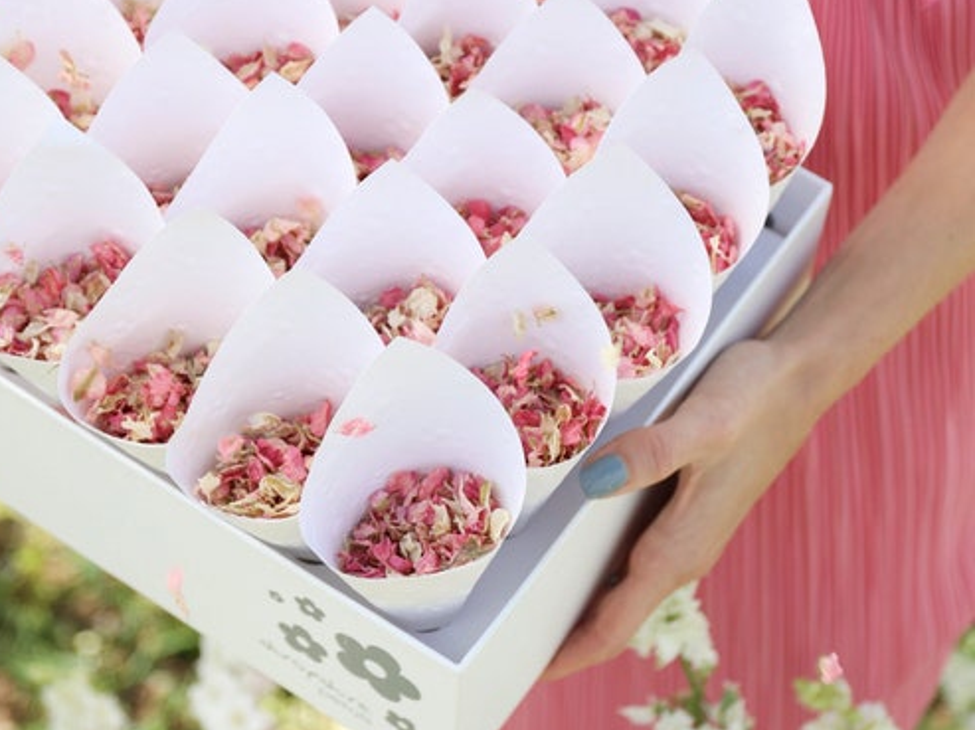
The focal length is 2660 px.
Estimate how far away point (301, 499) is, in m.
1.13
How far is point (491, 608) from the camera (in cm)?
117.9
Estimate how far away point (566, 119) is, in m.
1.28
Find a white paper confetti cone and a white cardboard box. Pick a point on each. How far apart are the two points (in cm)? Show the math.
White paper confetti cone: at (404, 440), depth ≈ 114.4 cm
White cardboard box: at (309, 598), depth ≈ 118.1 cm
Offset in the image plane ≈ 8.4 cm
Depth offset = 118.1 - 114.4 = 3.7 cm
Distance = sqrt(offset in the image plane^2 + depth offset^2) = sqrt(8.4^2 + 3.7^2) = 9.2 cm
